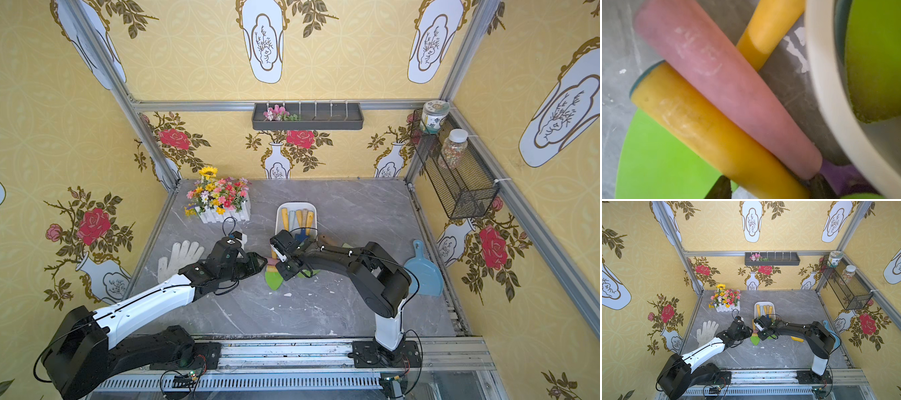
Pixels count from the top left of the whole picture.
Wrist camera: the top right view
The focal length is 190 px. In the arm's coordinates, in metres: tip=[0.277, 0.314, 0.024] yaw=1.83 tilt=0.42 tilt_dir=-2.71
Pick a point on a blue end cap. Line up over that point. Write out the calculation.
Blue end cap: pixel (645, 78)
Going straight down, the gripper lands at: (766, 184)
Gap right in the image ≈ -0.046 m
Gap up in the image ≈ 0.053 m
Image right, in the arm's axes = (cos(yaw), sin(yaw)) = (cos(1.83), sin(1.83)) = (-0.256, 0.967)
Image up, in the arm's axes = (-sin(yaw), cos(yaw)) = (-0.967, -0.256)
Move = gap right * image right + gap up * image up = -0.046 * (-0.256, 0.967) + 0.053 * (-0.967, -0.256) = (-0.039, -0.058) m
Goal = tip + move = (0.277, 0.314) + (-0.039, -0.058) = (0.238, 0.256) m
Distance to move = sqrt((-0.039)^2 + (-0.058)^2) = 0.070 m
Lined up before the move (within 0.02 m)? 0.070 >= 0.02, so no
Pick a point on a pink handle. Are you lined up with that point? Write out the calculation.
Pink handle: pixel (721, 73)
Going straight down, the gripper lands at: (766, 184)
Gap right in the image ≈ -0.016 m
Gap up in the image ≈ 0.054 m
Image right, in the arm's axes = (cos(yaw), sin(yaw)) = (cos(1.83), sin(1.83)) = (-0.256, 0.967)
Image up, in the arm's axes = (-sin(yaw), cos(yaw)) = (-0.967, -0.256)
Move = gap right * image right + gap up * image up = -0.016 * (-0.256, 0.967) + 0.054 * (-0.967, -0.256) = (-0.048, -0.029) m
Goal = tip + move = (0.277, 0.314) + (-0.048, -0.029) = (0.229, 0.285) m
Distance to move = sqrt((-0.048)^2 + (-0.029)^2) = 0.056 m
Lined up (within 0.02 m)? 0.056 >= 0.02, so no
